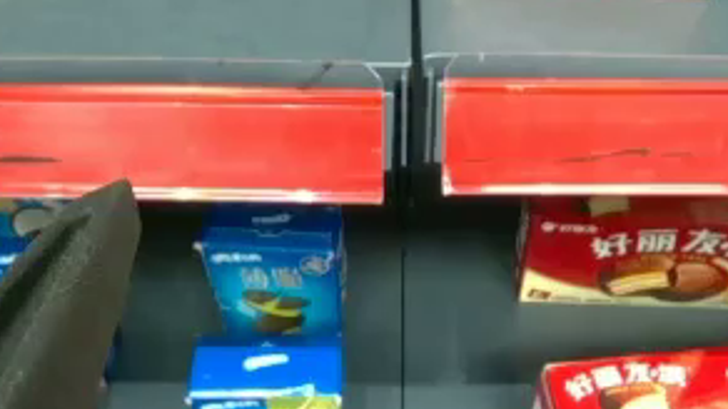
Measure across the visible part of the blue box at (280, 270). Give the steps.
Actual size: about 9.8 cm
Edge pixels: (208, 270), (342, 270)
Size in the image = 342 - 208 = 134 px
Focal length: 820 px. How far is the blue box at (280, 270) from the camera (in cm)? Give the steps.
Distance from the camera = focal length * actual size / size in the image = 820 * 9.8 / 134 = 60.0 cm
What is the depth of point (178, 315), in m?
0.676
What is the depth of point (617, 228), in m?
0.647
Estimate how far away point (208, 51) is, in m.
0.281
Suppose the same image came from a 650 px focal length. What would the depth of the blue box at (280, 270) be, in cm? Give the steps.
Distance from the camera = focal length * actual size / size in the image = 650 * 9.8 / 134 = 47.5 cm
